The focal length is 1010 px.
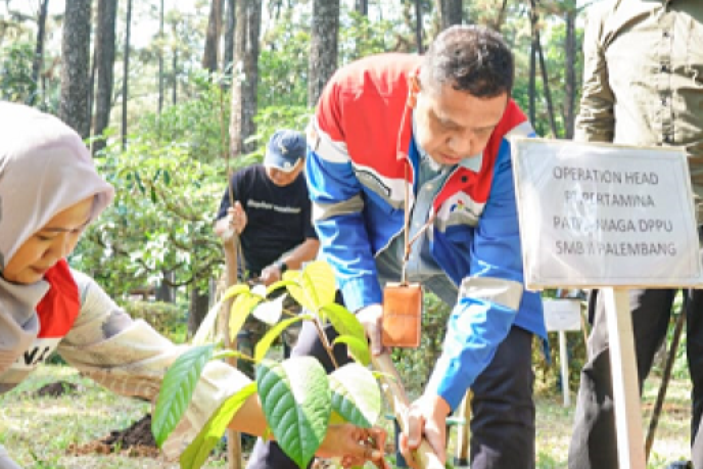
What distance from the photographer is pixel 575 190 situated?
75.9 inches

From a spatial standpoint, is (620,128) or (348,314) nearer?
(348,314)

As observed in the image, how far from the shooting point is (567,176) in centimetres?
192

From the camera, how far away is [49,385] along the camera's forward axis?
805 cm

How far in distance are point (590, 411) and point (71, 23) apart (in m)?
6.50

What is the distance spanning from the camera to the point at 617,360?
1982mm

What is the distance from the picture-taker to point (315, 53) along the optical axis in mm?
8086

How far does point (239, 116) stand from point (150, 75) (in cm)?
4005

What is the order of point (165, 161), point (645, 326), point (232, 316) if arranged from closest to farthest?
point (232, 316) → point (645, 326) → point (165, 161)

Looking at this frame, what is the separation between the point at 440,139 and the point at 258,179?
3.38m

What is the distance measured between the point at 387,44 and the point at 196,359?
61.9 ft

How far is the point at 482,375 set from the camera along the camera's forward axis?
2539mm

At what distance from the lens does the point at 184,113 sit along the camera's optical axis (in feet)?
67.9

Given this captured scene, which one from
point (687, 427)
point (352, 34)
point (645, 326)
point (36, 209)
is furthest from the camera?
point (352, 34)

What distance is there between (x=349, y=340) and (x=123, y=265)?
19.9 ft

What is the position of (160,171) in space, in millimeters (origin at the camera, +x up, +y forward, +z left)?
(496, 7790, 1465)

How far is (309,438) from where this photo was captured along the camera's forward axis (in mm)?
1683

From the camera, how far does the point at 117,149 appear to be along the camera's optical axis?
824 centimetres

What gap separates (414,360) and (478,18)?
18.7m

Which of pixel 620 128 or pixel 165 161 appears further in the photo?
pixel 165 161

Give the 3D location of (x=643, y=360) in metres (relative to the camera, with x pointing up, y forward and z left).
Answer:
(-0.37, 3.03, -0.88)

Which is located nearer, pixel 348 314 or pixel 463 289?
pixel 348 314

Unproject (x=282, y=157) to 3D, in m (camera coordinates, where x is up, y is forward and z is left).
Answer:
(0.42, 5.38, 0.36)
